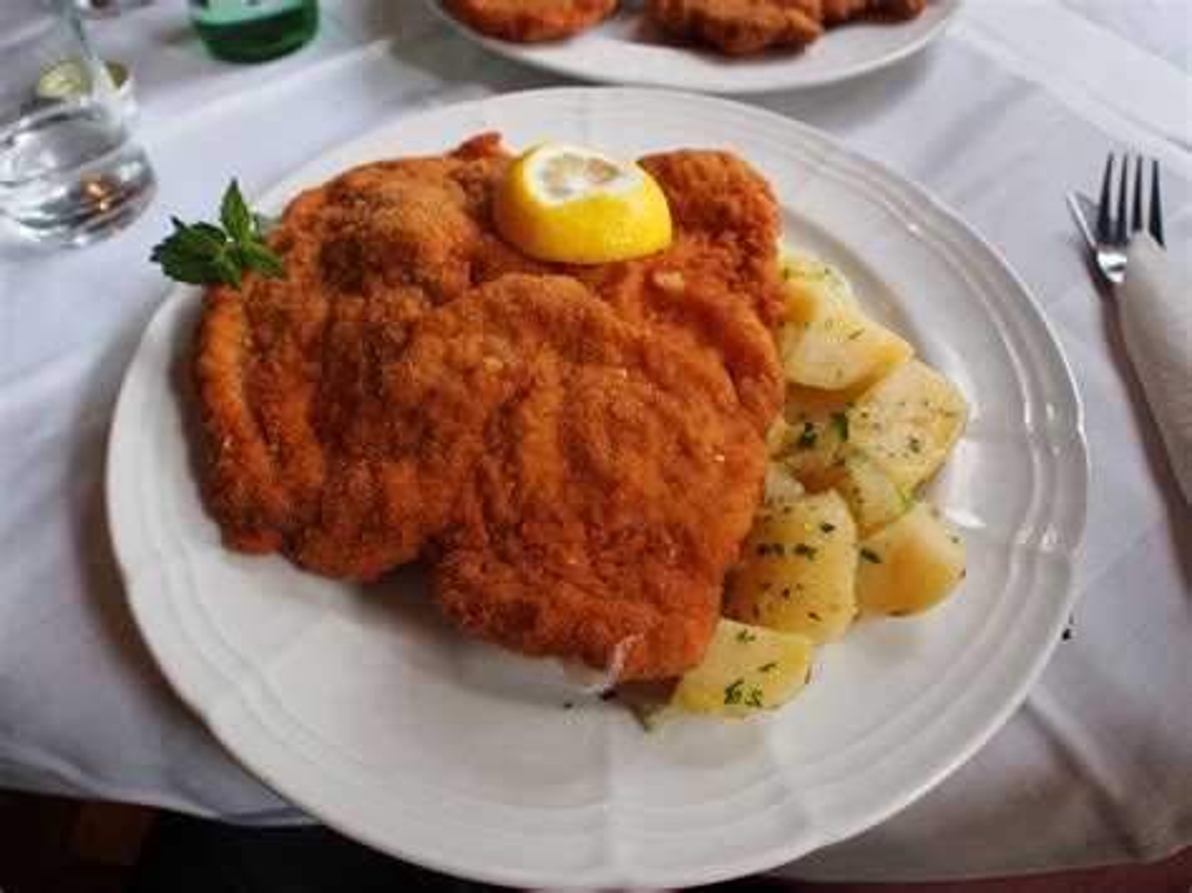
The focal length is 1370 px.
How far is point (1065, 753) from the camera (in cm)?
37.6
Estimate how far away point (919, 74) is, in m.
0.566
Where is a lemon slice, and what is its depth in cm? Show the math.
Location: (579, 207)
Edge pixels: (494, 194), (670, 220)
Span in pixels = √((670 - 494)² + (220 - 194)²) = 178 px
Actual span ≈ 5.5 cm
Distance = focal length × actual span / span in pixels = 1370 × 5.5 / 178 = 42.3 cm
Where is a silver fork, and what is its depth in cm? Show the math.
Location: (1125, 225)
Edge pixels: (1110, 280), (1137, 157)
Span in pixels = √((1137 - 1110)² + (280 - 157)²) = 126 px
Actual span ≈ 4.5 cm
Distance = focal length × actual span / span in pixels = 1370 × 4.5 / 126 = 48.9 cm
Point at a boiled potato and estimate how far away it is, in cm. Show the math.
Location: (798, 569)
Edge pixels: (770, 627), (831, 494)
Span in pixels = √((831 - 770)² + (627 - 494)²) = 146 px
Actual span ≈ 4.1 cm
Distance = focal length × actual span / span in pixels = 1370 × 4.1 / 146 = 38.5 cm
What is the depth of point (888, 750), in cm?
36.3
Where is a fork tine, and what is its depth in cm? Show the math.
Location: (1122, 205)
Edge pixels: (1120, 245), (1125, 154)
Span in pixels = √((1125 - 1120)² + (245 - 154)²) = 91 px
Actual span ≈ 3.2 cm
Distance = focal length × actual span / span in pixels = 1370 × 3.2 / 91 = 48.2 cm
